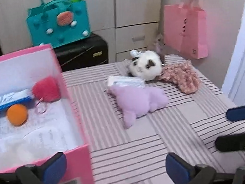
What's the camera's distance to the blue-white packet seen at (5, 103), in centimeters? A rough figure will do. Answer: About 36 centimeters
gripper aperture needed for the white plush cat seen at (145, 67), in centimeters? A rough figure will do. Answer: About 8 centimeters
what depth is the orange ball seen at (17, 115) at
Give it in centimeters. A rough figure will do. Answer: About 34 centimeters
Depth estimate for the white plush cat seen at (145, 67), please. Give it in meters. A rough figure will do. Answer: About 0.42 meters
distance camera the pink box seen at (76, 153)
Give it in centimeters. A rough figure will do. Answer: About 19 centimeters
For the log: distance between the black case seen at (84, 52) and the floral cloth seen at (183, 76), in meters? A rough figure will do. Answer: About 0.63 meters
